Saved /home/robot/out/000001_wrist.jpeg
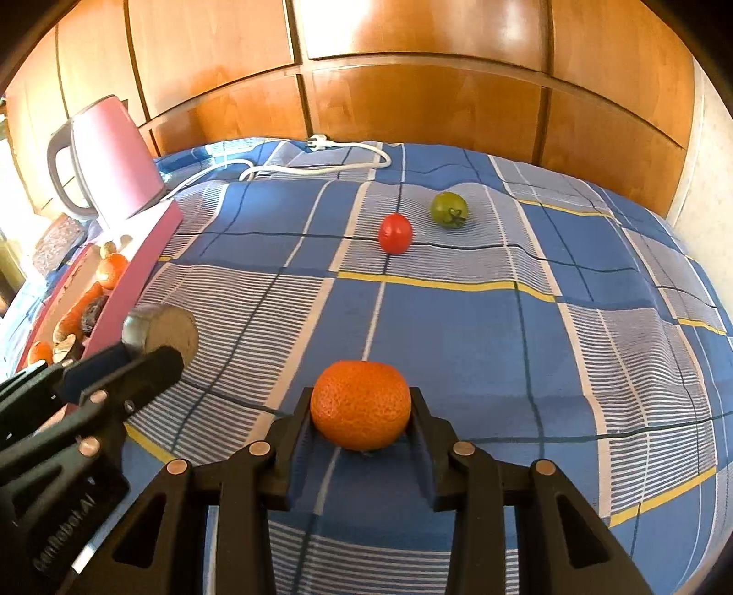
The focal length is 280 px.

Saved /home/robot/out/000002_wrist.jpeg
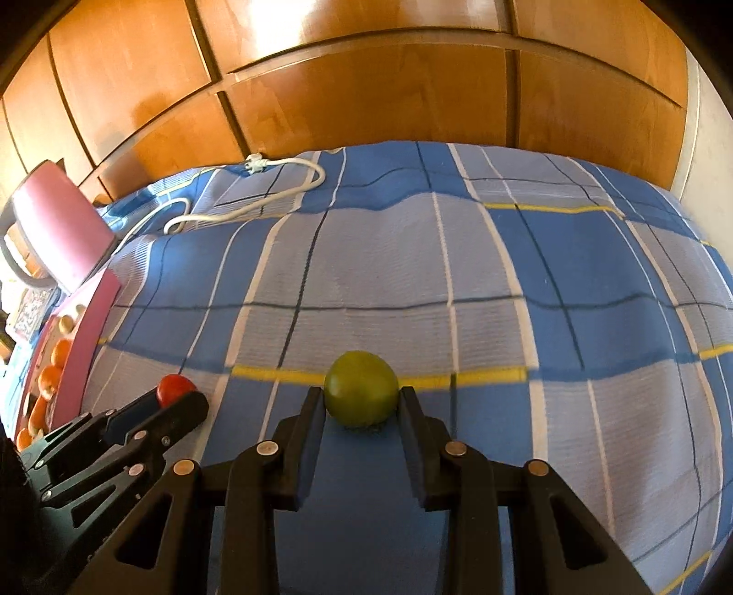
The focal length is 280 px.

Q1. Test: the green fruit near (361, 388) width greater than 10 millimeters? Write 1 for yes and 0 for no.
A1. 1

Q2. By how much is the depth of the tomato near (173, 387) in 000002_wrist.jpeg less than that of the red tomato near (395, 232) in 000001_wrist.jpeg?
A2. 67 millimeters.

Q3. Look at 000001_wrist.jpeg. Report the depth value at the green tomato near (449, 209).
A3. 210 millimeters.

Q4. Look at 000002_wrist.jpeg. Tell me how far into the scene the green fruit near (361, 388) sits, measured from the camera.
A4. 108 millimeters.

